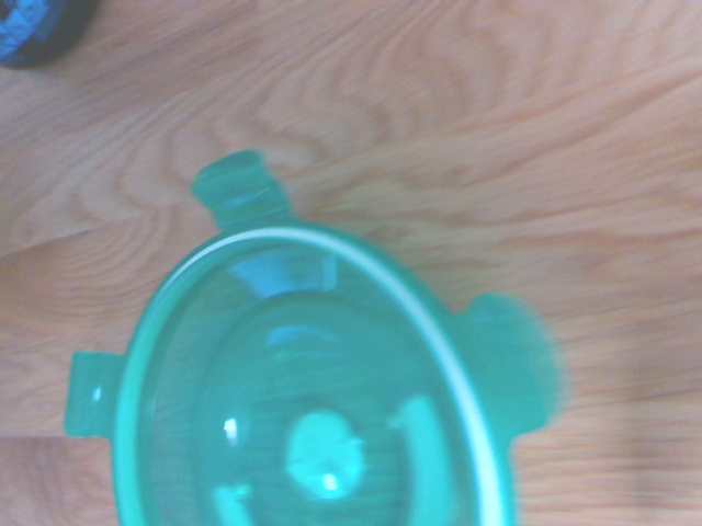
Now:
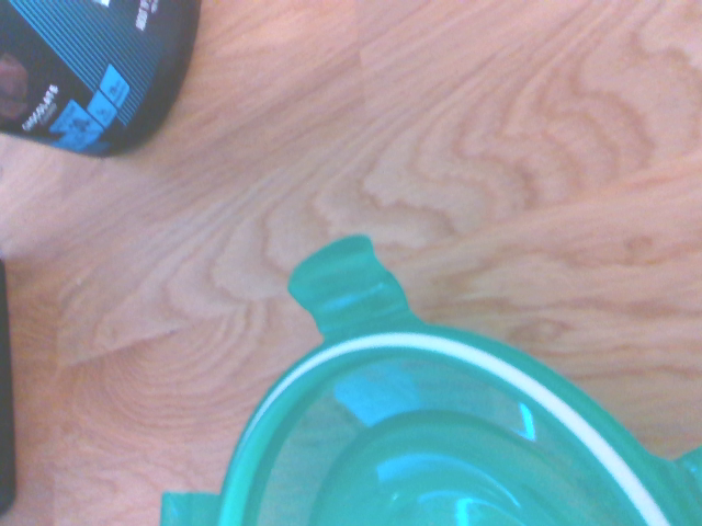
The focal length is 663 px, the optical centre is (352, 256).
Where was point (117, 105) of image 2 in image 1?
[34, 22]
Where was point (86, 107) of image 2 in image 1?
[2, 22]
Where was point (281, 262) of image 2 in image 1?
[184, 174]
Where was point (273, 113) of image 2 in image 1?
[181, 43]
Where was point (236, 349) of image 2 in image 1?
[143, 248]
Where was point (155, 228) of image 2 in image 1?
[66, 139]
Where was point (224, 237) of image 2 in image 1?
[133, 150]
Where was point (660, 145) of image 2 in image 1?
[474, 100]
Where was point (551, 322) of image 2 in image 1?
[392, 228]
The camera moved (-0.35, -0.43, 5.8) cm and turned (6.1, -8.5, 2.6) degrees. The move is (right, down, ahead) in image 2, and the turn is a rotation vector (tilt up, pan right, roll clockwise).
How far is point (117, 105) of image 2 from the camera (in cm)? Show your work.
In image 1: (34, 22)
Lens distortion: small
With the camera's turn undone = (34, 22) rotated by (-6.1, 8.5, -2.6) degrees = (147, 121)
Disparity in x = 147 - 117 = 30 px
Pixels from centre = 147 - 352 = -205 px
Depth = (focal length * move right - pixels from centre * move ahead) / disparity = (663 * (-0.35) - (-205) * 5.8) / 30 = (-232.05 - (-1189)) / 30 = 956.95 / 30 = 31.9 cm
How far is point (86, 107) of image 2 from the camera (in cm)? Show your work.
In image 1: (2, 22)
Lens distortion: small
With the camera's turn undone = (2, 22) rotated by (-6.1, 8.5, -2.6) degrees = (120, 123)
Disparity in x = 120 - 86 = 34 px
Pixels from centre = 120 - 352 = -232 px
Depth = (focal length * move right - pixels from centre * move ahead) / disparity = (663 * (-0.35) - (-232) * 5.8) / 34 = (-232.05 - (-1345.6)) / 34 = 1113.55 / 34 = 32.8 cm
